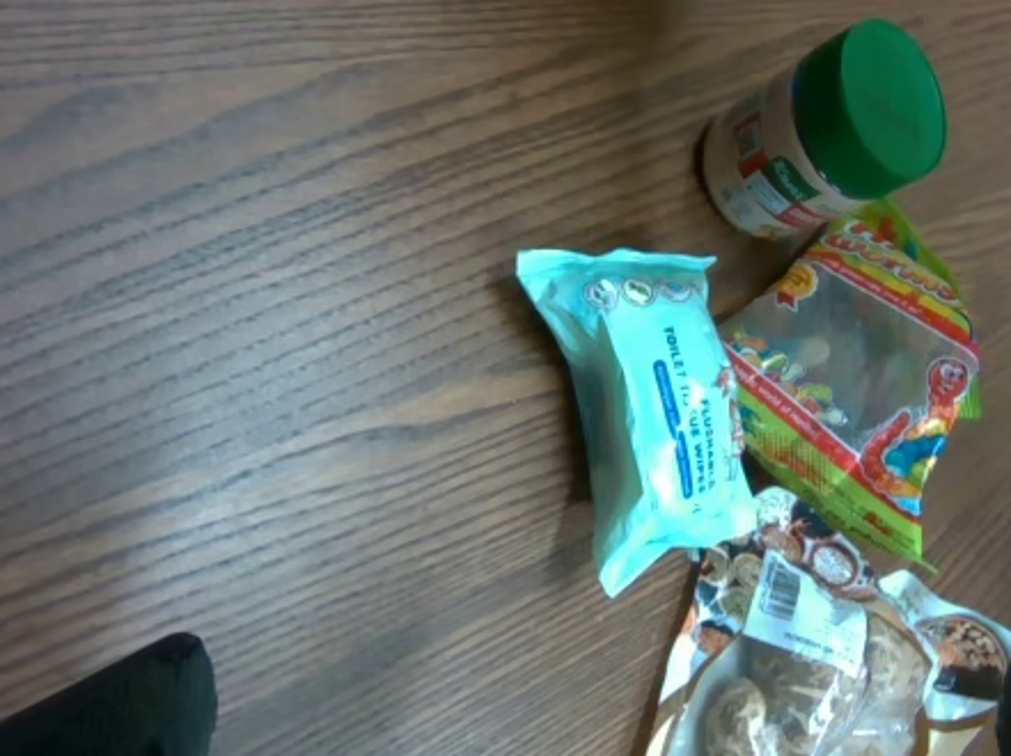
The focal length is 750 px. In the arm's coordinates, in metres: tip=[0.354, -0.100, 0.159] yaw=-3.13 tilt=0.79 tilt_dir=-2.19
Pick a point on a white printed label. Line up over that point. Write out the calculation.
White printed label: pixel (805, 621)
Spot straight below the gripper: (321, 586)
Gap right in the image ≈ 0.183 m
Gap up in the image ≈ -0.017 m
Image right, in the arm's axes = (cos(yaw), sin(yaw)) = (cos(-3.13), sin(-3.13)) = (-1.000, -0.012)
Image up, in the arm's axes = (-sin(yaw), cos(yaw)) = (0.012, -1.000)
Move = gap right * image right + gap up * image up = 0.183 * (-1.000, -0.012) + (-0.017) * (0.012, -1.000) = (-0.183, 0.015) m
Goal = tip + move = (0.354, -0.100) + (-0.183, 0.015) = (0.171, -0.085) m
Distance to move = sqrt((-0.183)^2 + 0.015^2) = 0.184 m
Lined up already (within 0.02 m)? 0.184 >= 0.02, so no
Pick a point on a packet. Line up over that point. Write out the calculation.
Packet: pixel (622, 301)
Spot straight below the gripper: (321, 586)
Gap right in the image ≈ 0.088 m
Gap up in the image ≈ 0.099 m
Image right, in the arm's axes = (cos(yaw), sin(yaw)) = (cos(-3.13), sin(-3.13)) = (-1.000, -0.012)
Image up, in the arm's axes = (-sin(yaw), cos(yaw)) = (0.012, -1.000)
Move = gap right * image right + gap up * image up = 0.088 * (-1.000, -0.012) + 0.099 * (0.012, -1.000) = (-0.087, -0.100) m
Goal = tip + move = (0.354, -0.100) + (-0.087, -0.100) = (0.267, -0.200) m
Distance to move = sqrt((-0.087)^2 + (-0.100)^2) = 0.133 m
Lined up already (within 0.02 m)? 0.133 >= 0.02, so no
